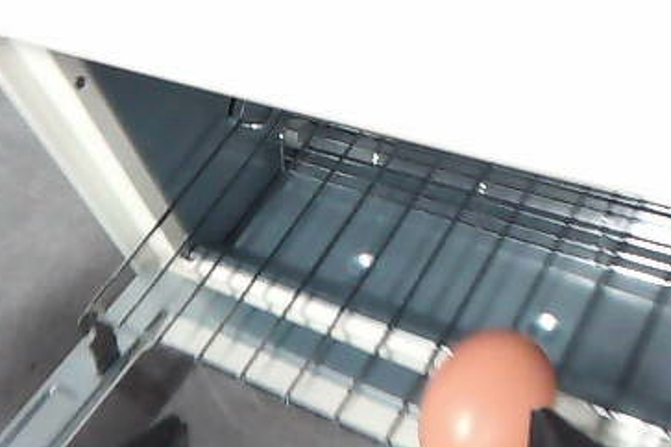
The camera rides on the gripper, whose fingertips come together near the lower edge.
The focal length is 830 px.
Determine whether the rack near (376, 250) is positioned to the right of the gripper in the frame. yep
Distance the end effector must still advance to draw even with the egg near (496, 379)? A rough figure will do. 15cm
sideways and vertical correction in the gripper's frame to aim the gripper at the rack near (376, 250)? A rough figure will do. 1cm to the right and 10cm down
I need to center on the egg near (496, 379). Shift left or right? right
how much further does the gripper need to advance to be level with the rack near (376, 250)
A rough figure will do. 31cm
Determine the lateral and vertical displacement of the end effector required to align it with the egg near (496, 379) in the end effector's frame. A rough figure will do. 5cm to the right and 8cm down
